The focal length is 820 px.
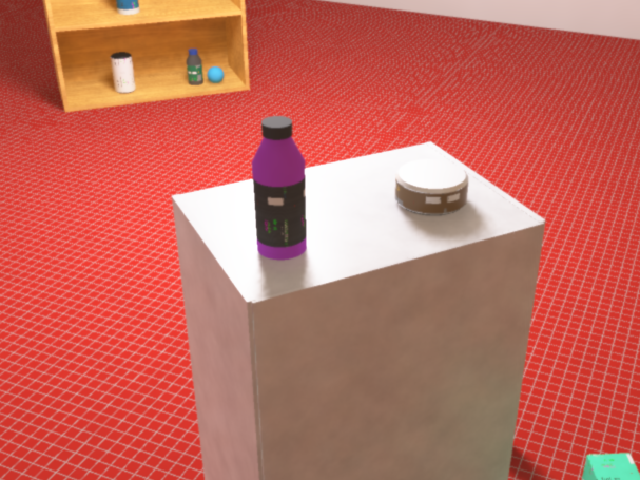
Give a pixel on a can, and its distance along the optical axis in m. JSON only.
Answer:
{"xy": [431, 187], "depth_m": 0.917}

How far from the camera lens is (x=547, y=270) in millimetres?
1810

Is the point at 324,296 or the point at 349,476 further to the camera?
the point at 349,476

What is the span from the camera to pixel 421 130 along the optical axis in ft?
8.208

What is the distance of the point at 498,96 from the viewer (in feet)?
9.016

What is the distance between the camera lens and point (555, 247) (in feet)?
6.220

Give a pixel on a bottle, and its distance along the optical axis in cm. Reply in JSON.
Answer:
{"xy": [279, 192], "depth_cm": 81.5}

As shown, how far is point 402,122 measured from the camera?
2.553 metres

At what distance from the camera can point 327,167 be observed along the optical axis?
3.433ft

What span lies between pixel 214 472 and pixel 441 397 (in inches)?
13.91

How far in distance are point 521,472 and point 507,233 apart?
0.562 metres

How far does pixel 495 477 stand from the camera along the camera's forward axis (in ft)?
3.621

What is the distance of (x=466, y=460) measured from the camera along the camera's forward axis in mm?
1057

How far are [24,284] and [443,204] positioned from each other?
116.8cm

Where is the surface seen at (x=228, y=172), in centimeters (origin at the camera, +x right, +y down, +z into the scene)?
(-24.9, -18.3, 225.7)

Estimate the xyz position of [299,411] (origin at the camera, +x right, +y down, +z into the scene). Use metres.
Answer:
(-0.021, 0.184, 0.883)

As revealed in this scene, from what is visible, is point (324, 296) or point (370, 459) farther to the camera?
point (370, 459)

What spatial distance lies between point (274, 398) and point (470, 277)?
9.85 inches
